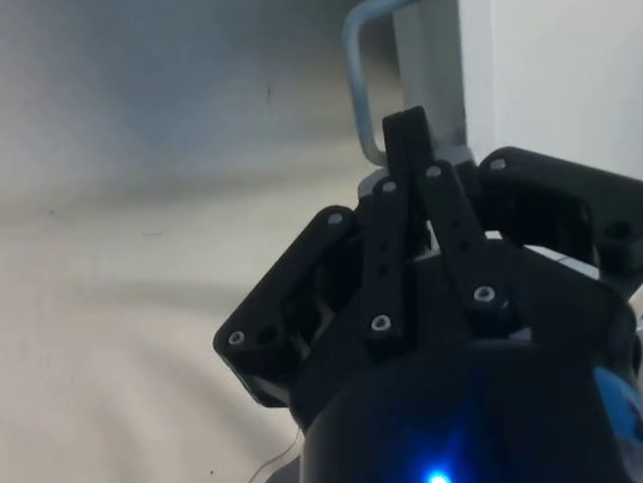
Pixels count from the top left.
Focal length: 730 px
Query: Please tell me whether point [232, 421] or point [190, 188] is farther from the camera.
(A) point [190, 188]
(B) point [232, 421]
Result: B
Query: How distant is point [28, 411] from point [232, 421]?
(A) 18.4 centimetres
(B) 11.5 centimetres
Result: A
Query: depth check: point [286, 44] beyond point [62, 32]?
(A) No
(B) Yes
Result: B
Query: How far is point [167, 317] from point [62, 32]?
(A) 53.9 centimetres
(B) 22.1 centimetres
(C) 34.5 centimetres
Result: B
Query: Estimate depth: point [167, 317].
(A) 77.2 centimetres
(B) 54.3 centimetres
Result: B
